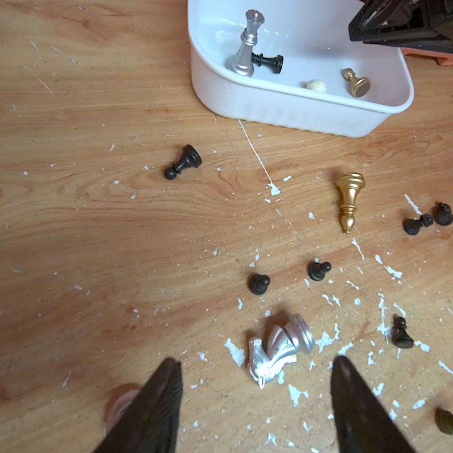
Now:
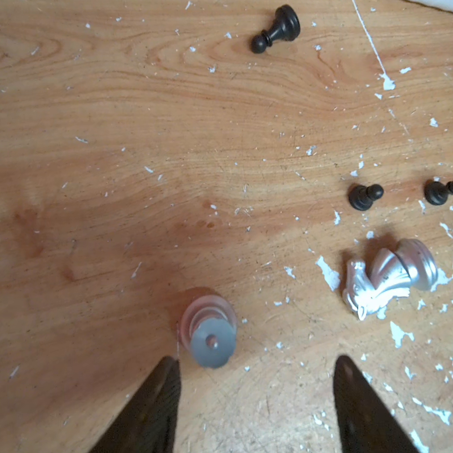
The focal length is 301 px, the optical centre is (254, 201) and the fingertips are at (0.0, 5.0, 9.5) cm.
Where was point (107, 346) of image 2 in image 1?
out of view
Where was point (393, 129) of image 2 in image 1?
[281, 225]
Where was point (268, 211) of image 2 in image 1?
[183, 307]
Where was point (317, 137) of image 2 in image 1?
[221, 240]
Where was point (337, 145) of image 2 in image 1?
[237, 244]
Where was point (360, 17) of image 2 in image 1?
[250, 142]
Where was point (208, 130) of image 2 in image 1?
[130, 246]
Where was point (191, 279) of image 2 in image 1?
[117, 378]
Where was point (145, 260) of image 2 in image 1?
[75, 368]
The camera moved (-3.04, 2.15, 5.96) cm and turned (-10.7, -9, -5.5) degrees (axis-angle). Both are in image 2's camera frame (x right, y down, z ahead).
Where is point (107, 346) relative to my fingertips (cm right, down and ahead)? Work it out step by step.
Match in image 1: out of view, so can't triangulate
Depth ~ 14.8 cm
Right of the camera ~ -7.3 cm
Down from the camera ~ 6.7 cm
From the fingertips = (right, down, depth) - fingertips = (-7.3, 6.7, 14.8) - (0.0, 5.0, 9.5) = (-7.3, 1.7, 5.3) cm
Would the fingertips close on that exact spot? no
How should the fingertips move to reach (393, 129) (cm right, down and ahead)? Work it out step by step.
Match in image 1: (281, 225)
Lens distortion: small
Without the rotation = (281, 225) rotated by (10.7, 9, 5.5) degrees = (330, 173)
Shift in x = 330 - 393 = -63 px
Pixels from centre = 330 - 254 = 76 px
Depth = (focal length * move right - pixels from centre * move ahead) / shift = (301 * (-3.04) - 76 * 5.96) / (-63) = (-915.04 - 452.96) / (-63) = -1368 / (-63) = 21.7 cm
Right of the camera ~ 10.1 cm
Down from the camera ~ -4.9 cm
From the fingertips = (right, down, depth) - fingertips = (10.1, -4.9, 21.7) - (0.0, 5.0, 9.5) = (10.1, -9.9, 12.2) cm
Would the fingertips close on that exact spot? no
